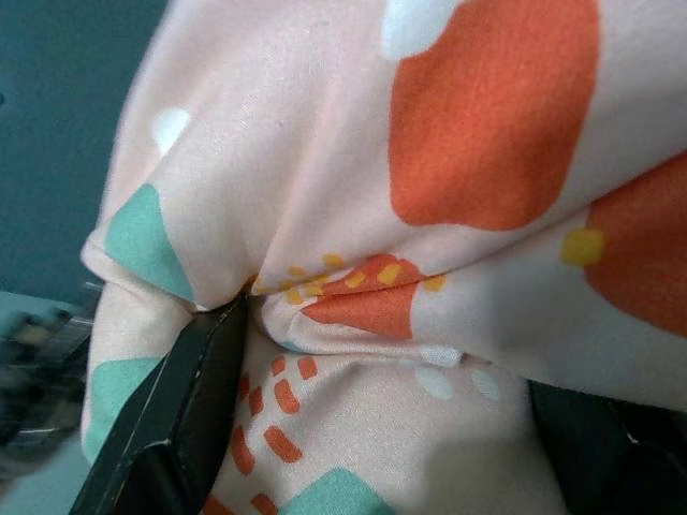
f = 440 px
If I'm looking through this camera, how far away is the spot at [274, 118]? Measure in cm. Say it as you would aloud.
seven centimetres

The spot at [364, 147] closer than the spot at [242, 241]? Return a boolean.
true

Tell me the distance between the spot at [274, 118] and the spot at [414, 466]. Measure in cm. Say it as you would aloud.
seven centimetres

What is the distance between the camera and the spot at [336, 187]? Measure in cm. Say it as you would aloud.
seven centimetres

